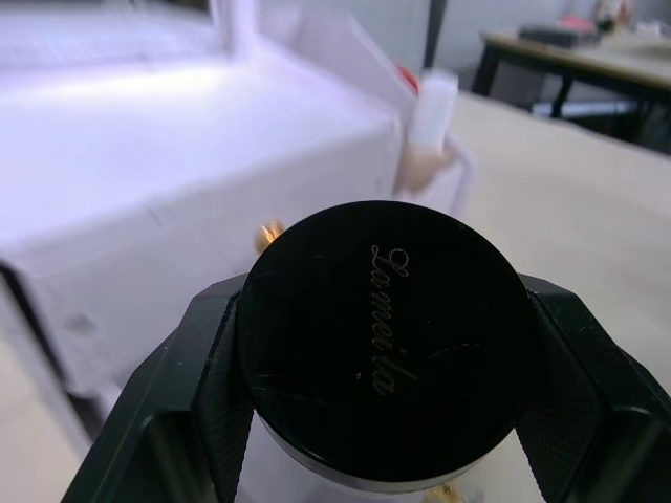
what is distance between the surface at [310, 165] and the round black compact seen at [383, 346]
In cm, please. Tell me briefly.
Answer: Estimated: 11.0cm.
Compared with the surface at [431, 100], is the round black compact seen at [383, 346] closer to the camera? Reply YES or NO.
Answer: YES.
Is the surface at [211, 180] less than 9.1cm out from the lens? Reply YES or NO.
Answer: NO.
